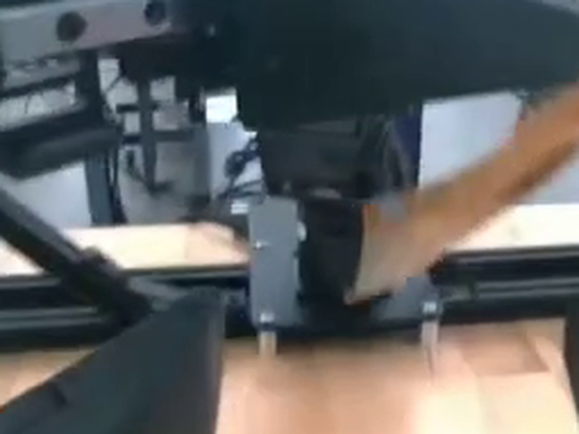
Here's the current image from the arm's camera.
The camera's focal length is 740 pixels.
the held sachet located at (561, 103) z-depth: 15.0 cm
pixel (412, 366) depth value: 45.7 cm
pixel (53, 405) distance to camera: 7.0 cm
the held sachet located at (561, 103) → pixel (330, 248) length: 33.1 cm
